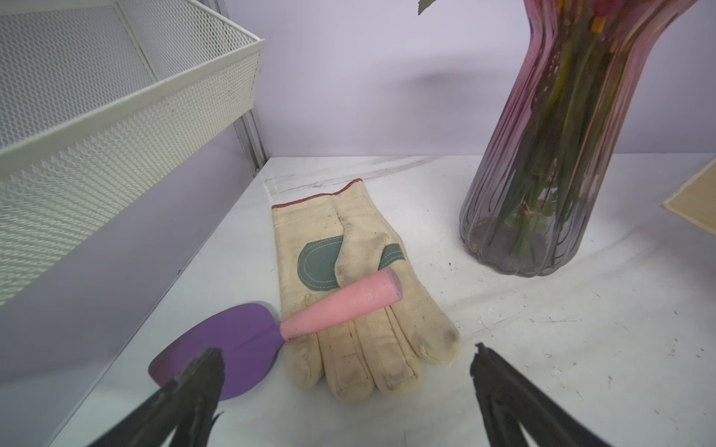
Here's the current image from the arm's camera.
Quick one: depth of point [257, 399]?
I'd say 18.9 centimeters.
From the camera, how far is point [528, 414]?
It's 6.8 centimeters away.
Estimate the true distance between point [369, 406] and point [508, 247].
Straight line: 16.6 centimeters.
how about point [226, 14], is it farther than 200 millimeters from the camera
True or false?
True
